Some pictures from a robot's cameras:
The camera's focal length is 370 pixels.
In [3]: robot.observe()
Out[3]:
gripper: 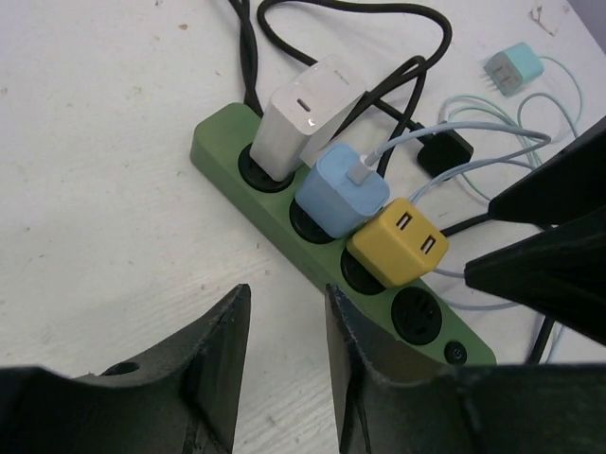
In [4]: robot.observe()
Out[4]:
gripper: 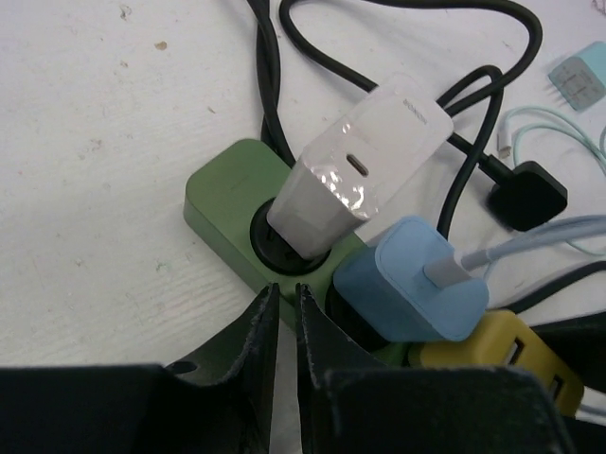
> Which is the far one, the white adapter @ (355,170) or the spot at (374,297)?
the spot at (374,297)
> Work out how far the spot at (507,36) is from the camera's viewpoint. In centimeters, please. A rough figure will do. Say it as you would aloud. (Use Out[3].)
forty-three centimetres
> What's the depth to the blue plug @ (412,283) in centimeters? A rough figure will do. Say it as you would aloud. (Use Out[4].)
twelve centimetres
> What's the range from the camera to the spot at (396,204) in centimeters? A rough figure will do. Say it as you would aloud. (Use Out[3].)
twenty centimetres
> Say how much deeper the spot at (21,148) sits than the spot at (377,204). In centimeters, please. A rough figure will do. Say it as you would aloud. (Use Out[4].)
five centimetres
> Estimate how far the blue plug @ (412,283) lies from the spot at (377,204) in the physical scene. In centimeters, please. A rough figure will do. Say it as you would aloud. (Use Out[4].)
three centimetres
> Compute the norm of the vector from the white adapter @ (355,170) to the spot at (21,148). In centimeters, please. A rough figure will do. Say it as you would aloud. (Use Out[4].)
fifteen centimetres
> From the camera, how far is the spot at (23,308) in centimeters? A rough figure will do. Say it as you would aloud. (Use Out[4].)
fourteen centimetres
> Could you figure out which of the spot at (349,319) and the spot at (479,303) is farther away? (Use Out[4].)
the spot at (349,319)
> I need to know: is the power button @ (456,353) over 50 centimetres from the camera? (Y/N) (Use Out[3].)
N
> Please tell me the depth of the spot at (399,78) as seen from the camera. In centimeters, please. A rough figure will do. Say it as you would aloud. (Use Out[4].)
thirteen centimetres
